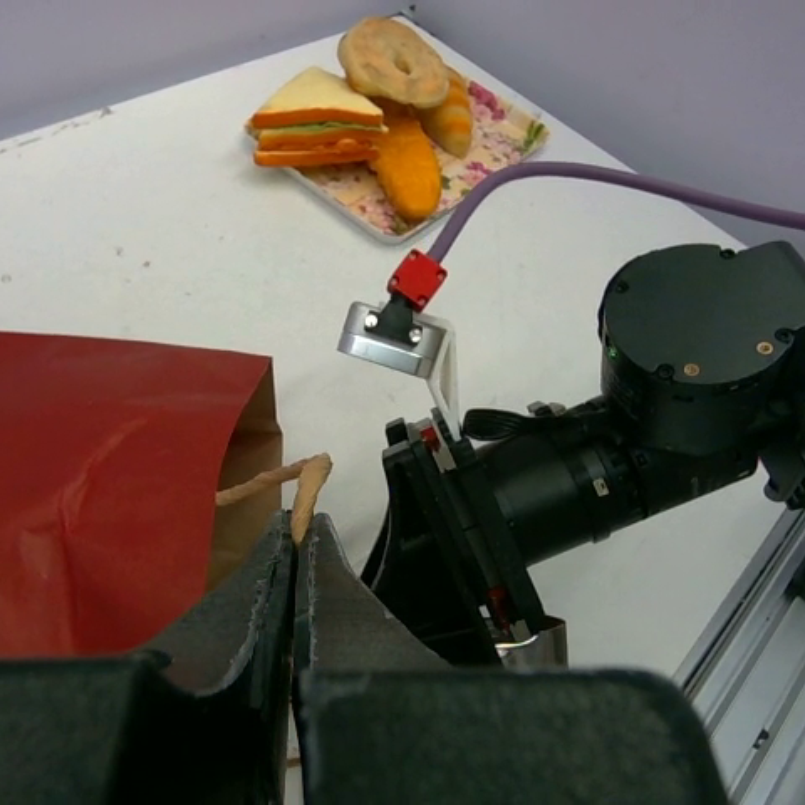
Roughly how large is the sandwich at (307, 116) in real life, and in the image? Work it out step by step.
Physical span ≈ 12.1 cm
Edge pixels: (248, 122), (382, 110)
Apparent span = √((382 - 248)² + (122 - 110)²) = 135 px
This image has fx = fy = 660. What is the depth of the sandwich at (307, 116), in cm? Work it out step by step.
Depth = focal length · physical span / apparent span = 660 · 12.1 / 135 = 59.2 cm
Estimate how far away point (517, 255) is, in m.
0.626
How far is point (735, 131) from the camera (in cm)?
69.6
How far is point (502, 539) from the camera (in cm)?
25.5
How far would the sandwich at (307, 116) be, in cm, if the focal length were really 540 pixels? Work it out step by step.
Depth = focal length · physical span / apparent span = 540 · 12.1 / 135 = 48.4 cm
